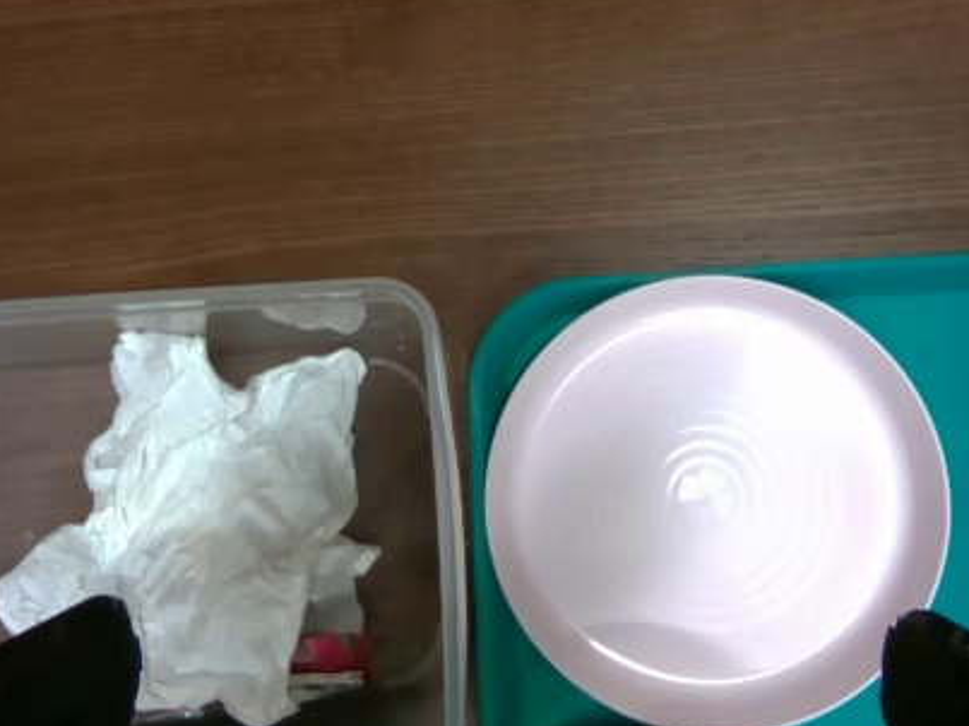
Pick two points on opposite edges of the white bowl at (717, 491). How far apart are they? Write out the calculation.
Real size: about 18.9 cm
Edge pixels: (579, 686), (850, 322)
Size in pixels = sqrt((850 - 579)^2 + (686 - 322)^2) = 454 px
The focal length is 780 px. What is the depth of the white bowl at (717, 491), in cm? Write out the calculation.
Distance = focal length * real size / size in pixels = 780 * 18.9 / 454 = 32.5 cm
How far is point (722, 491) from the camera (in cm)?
33.8
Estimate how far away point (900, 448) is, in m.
0.319
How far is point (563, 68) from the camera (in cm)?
36.4
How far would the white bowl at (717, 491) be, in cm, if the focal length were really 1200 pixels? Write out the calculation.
Distance = focal length * real size / size in pixels = 1200 * 18.9 / 454 = 50.0 cm
